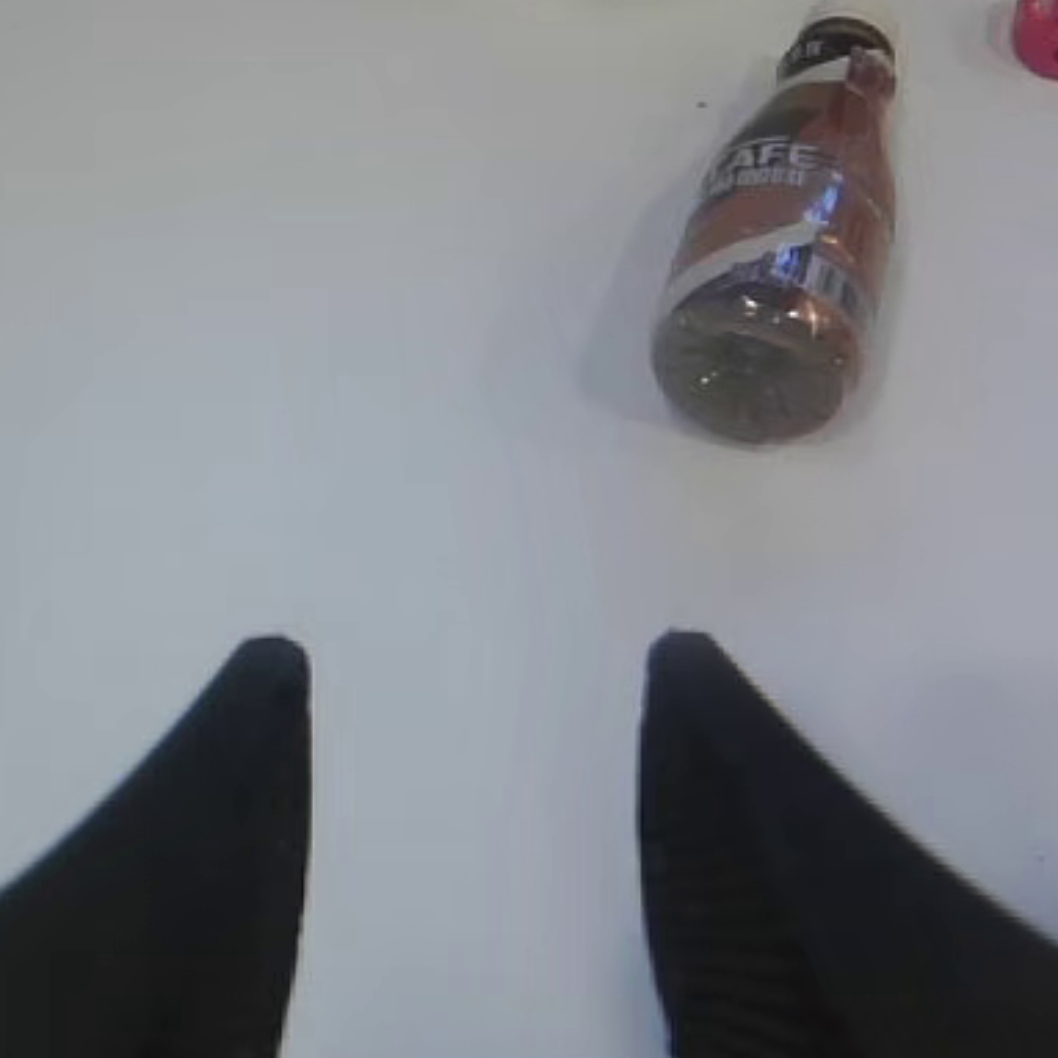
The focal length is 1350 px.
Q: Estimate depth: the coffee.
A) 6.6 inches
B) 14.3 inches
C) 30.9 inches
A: B) 14.3 inches
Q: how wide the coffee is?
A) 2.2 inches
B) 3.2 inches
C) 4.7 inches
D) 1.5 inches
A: A) 2.2 inches
